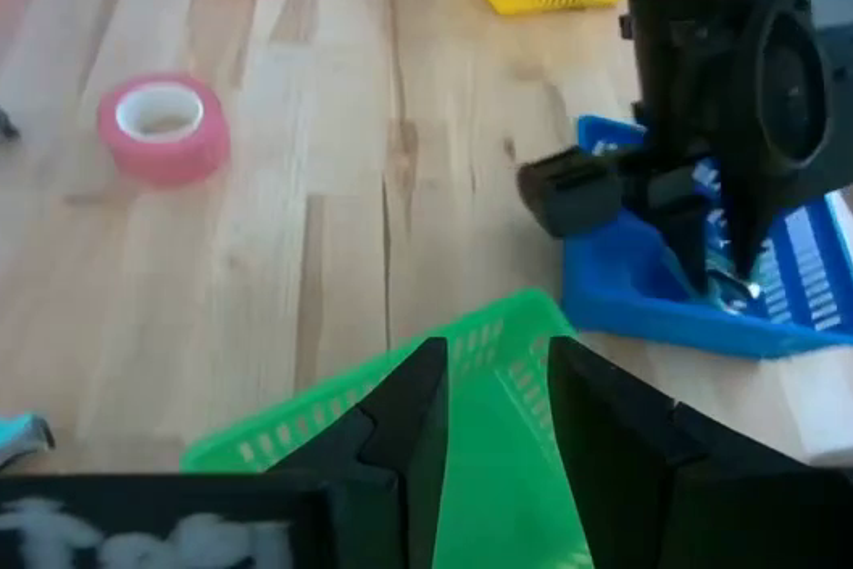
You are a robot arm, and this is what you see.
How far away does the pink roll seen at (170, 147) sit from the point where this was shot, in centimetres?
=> 27.1 centimetres
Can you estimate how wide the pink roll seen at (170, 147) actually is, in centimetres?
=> 5.8 centimetres
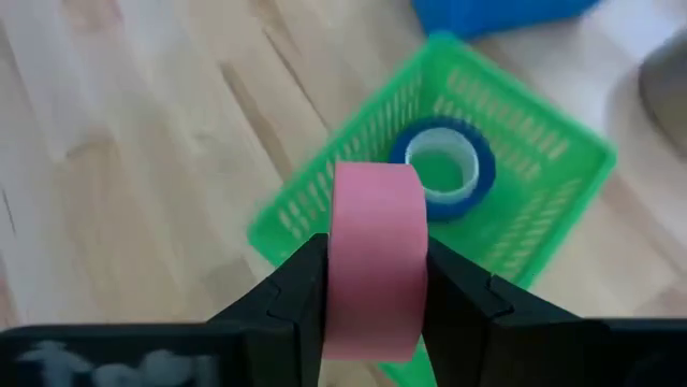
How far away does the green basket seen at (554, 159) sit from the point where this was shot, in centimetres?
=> 19.3 centimetres
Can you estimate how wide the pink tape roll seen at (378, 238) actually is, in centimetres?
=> 2.4 centimetres
